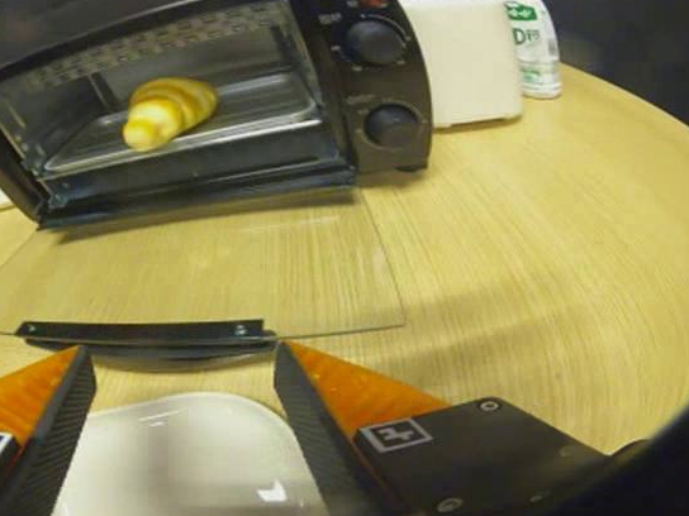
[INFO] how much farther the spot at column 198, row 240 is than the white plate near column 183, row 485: 0.142 m
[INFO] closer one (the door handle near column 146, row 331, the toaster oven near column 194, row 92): The door handle
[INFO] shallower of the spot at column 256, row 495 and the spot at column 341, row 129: The spot at column 256, row 495
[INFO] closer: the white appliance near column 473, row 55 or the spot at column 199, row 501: The spot at column 199, row 501
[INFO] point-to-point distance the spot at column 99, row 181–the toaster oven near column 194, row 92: 0.124 m
